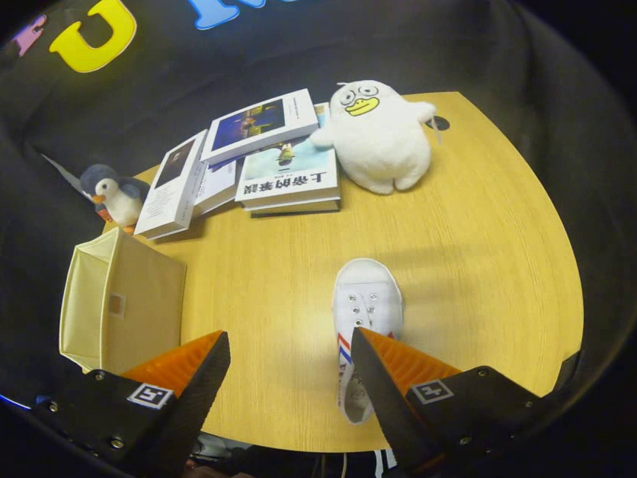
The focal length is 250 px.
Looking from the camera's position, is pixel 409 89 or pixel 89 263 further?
pixel 409 89

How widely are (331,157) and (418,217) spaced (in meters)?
0.169

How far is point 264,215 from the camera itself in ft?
1.442

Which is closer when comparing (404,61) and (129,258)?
(129,258)

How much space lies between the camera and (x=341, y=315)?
11.26 inches

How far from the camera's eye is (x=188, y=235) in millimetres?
477

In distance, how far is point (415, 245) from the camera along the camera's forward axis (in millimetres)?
336

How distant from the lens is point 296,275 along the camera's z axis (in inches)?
14.56

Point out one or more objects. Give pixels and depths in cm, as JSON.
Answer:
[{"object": "small penguin toy", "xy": [116, 192], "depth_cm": 43.1}, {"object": "table", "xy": [465, 257], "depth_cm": 30.6}]

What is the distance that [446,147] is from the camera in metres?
0.393

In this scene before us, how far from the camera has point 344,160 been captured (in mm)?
360

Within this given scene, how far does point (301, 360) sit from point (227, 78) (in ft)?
2.299

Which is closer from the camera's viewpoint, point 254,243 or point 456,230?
point 456,230

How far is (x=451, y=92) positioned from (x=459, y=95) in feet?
0.073

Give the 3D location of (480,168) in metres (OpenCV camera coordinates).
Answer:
(0.287, -0.136, 0.355)

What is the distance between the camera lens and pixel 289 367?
30.7cm

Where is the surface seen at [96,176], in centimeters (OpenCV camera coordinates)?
(-48.0, -15.8, 36.9)

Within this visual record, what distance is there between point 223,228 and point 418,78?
626 mm
